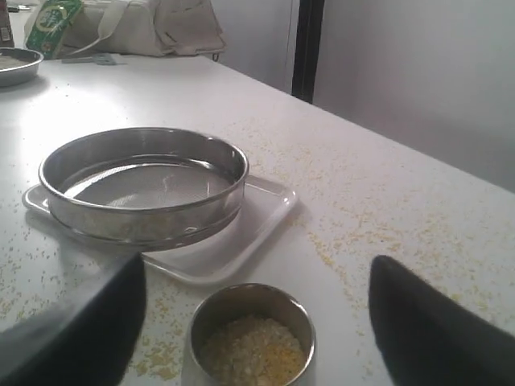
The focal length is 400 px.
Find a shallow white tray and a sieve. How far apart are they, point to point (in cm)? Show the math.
Shallow white tray: pixel (208, 261), depth ≈ 37.3 cm
Sieve: pixel (146, 188), depth ≈ 47.4 cm
Difference across the image ≈ 10.9 cm
Depth difference = 47.4 - 37.3 = 10.1 cm
Straight-line distance = sqrt(difference across the image^2 + depth difference^2) = sqrt(10.9^2 + 10.1^2) = 14.9 cm
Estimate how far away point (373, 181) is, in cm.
54.5
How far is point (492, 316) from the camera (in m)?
0.34
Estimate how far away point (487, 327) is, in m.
0.07
